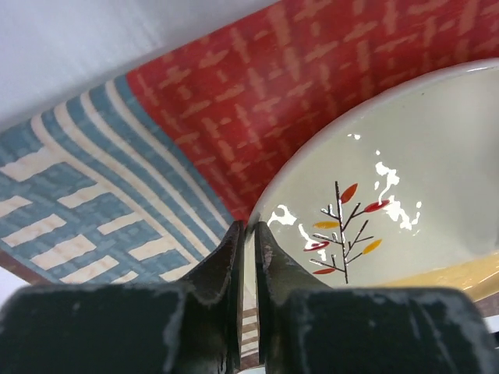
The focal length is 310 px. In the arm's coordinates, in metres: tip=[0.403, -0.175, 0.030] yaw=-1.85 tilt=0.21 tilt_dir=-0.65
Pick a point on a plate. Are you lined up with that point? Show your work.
Plate: at (387, 200)
Going straight down, the gripper lands at: (247, 204)
Error right in the picture ≈ 0.073 m
Error up in the picture ≈ 0.001 m
Picture right, in the arm's axes = (cos(yaw), sin(yaw)) = (cos(-1.85), sin(-1.85)) = (-0.276, -0.961)
Picture up, in the arm's axes = (-sin(yaw), cos(yaw)) = (0.961, -0.276)
Move = error right * picture right + error up * picture up = 0.073 * (-0.276, -0.961) + 0.001 * (0.961, -0.276) = (-0.019, -0.070) m
Goal = tip + move = (0.403, -0.175) + (-0.019, -0.070) = (0.384, -0.245) m
Distance to move = sqrt((-0.019)^2 + (-0.070)^2) = 0.073 m
Lined up (within 0.02 m)? 0.073 >= 0.02, so no
